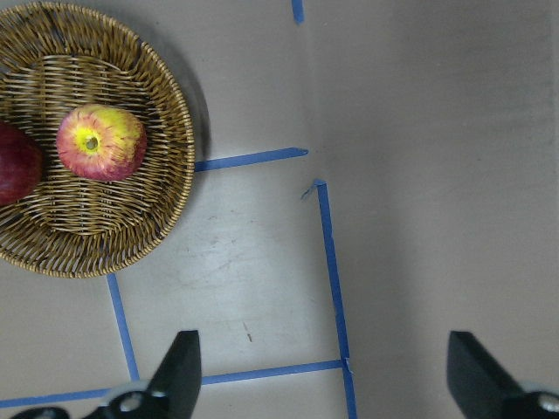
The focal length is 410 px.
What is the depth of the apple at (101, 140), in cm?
35.0
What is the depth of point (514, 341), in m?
0.446
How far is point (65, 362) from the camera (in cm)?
45.6
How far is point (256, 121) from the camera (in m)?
0.402
